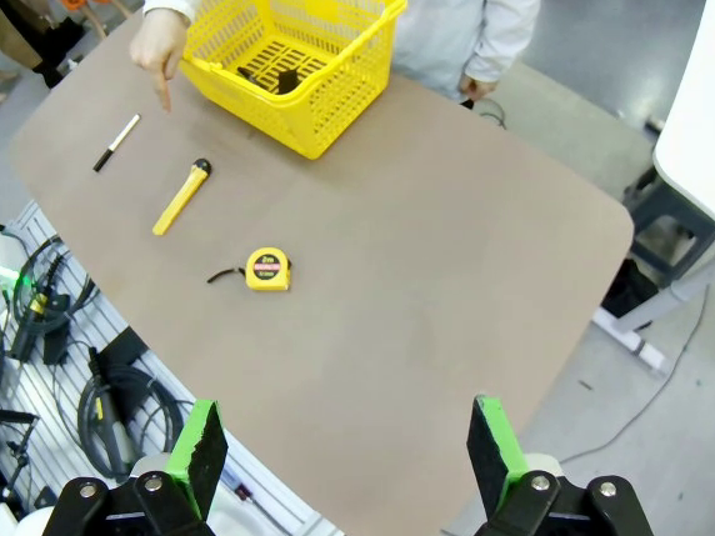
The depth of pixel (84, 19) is 2.4 m.
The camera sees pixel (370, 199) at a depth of 0.6 m.
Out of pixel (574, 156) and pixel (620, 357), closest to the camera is pixel (620, 357).
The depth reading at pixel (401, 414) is 0.5 m.
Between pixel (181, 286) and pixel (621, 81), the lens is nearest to pixel (181, 286).
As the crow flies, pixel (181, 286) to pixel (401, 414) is 0.4 m.
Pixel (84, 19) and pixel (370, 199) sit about 3.1 m from each other.
